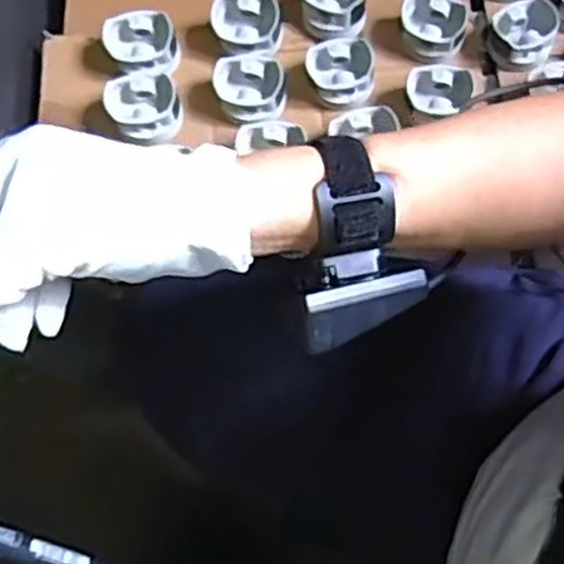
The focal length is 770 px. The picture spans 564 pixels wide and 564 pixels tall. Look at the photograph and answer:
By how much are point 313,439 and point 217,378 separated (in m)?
0.076

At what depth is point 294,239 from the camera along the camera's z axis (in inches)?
13.77

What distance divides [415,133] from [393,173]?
2.4 cm

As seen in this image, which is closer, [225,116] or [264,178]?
[264,178]

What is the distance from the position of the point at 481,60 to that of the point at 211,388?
57.9 cm

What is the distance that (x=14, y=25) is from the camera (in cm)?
91.2

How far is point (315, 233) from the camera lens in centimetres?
34.6

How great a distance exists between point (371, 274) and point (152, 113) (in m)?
0.559

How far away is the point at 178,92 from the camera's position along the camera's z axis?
905 mm

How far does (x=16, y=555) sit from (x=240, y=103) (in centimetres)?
59.2

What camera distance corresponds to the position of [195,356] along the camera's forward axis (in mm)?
532

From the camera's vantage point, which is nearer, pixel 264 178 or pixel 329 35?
pixel 264 178

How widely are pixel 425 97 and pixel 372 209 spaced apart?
0.548 m

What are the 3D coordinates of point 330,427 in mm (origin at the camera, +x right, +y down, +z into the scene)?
(35, 99, 532)

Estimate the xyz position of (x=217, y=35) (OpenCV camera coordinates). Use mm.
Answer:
(-71, -282, 889)

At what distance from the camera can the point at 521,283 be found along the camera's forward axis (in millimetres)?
526

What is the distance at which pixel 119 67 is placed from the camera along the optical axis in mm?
900

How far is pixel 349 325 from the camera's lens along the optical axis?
1.211ft

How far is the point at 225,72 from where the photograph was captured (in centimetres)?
87.9

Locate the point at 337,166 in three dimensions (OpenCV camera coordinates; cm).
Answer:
(2.5, -5.1, 33.9)
